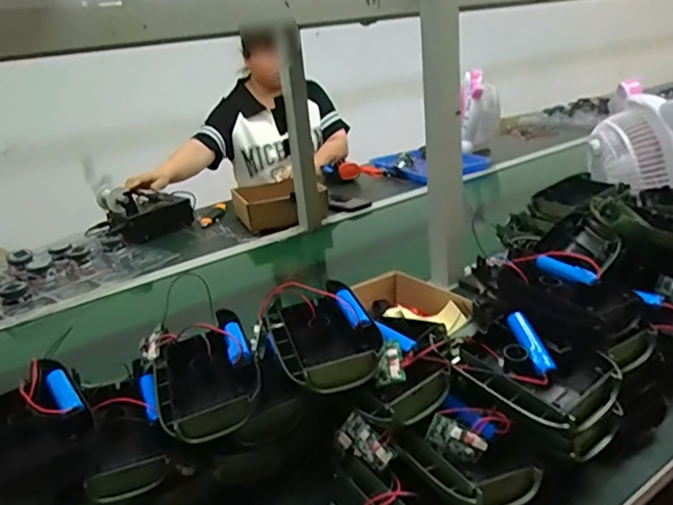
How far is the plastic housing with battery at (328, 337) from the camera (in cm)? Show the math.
Opposite edges: (264, 336), (381, 337)
True span ≈ 11.7 cm
Span in pixels = √((381 - 264)² + (337 - 336)²) = 117 px
Focal length ≈ 540 px
Depth = focal length · true span / span in pixels = 540 · 11.7 / 117 = 54.0 cm
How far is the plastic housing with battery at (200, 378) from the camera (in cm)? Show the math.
Opposite edges: (199, 324), (199, 446)
True span ≈ 12.0 cm
Span in pixels = 446 - 324 = 122 px
Depth = focal length · true span / span in pixels = 540 · 12.0 / 122 = 53.1 cm
